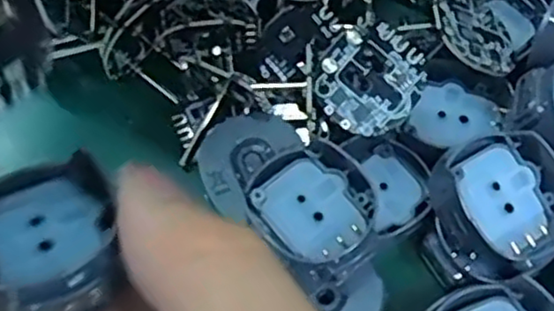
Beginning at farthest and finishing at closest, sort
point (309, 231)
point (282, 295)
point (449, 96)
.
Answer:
1. point (449, 96)
2. point (309, 231)
3. point (282, 295)

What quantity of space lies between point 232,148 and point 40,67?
70 mm

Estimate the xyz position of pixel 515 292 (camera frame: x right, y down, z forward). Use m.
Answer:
(0.049, 0.028, 0.141)

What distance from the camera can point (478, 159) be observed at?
14.7 centimetres

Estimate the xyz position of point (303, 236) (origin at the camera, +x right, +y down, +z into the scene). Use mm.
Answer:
(5, 17, 141)

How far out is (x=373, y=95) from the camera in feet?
0.497

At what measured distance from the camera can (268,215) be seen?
0.144m

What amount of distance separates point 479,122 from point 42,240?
10.7 cm

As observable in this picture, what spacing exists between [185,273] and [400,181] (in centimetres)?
8.5

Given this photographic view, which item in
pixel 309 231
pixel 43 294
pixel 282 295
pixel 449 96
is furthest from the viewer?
pixel 449 96

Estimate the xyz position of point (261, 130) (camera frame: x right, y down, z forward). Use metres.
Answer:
(-0.004, -0.006, 0.160)

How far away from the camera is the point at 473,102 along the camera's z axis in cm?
16.9

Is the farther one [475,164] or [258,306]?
[475,164]

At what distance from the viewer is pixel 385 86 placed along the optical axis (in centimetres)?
15.1

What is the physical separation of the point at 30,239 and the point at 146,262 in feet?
0.084

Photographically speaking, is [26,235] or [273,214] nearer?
[26,235]

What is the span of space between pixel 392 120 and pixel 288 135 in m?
0.024

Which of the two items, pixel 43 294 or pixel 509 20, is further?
pixel 509 20

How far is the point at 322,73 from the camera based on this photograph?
15.2 centimetres

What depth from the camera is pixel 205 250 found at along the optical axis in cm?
8.8

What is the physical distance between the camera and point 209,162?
15.6 centimetres

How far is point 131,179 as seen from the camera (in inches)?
4.17
